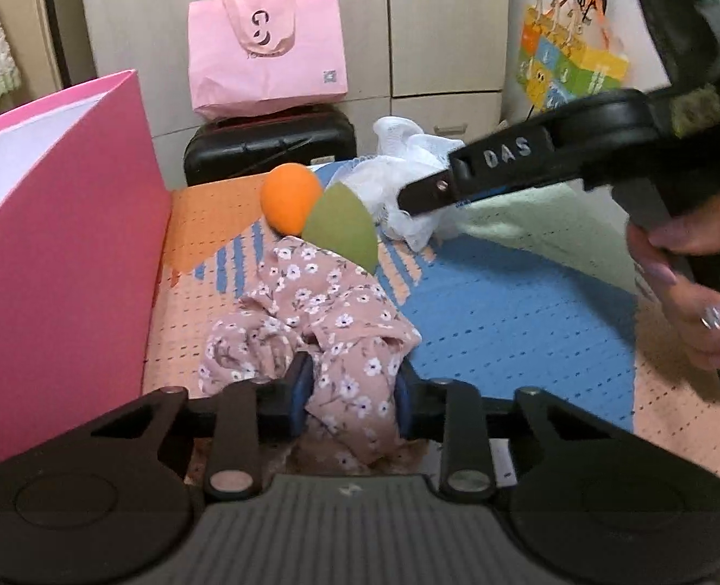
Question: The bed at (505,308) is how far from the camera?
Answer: Its depth is about 0.20 m.

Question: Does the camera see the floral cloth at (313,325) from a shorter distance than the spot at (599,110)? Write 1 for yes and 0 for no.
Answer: 0

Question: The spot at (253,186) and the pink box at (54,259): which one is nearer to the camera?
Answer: The pink box at (54,259), it seems.

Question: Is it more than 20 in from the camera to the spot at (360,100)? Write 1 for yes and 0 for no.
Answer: 1

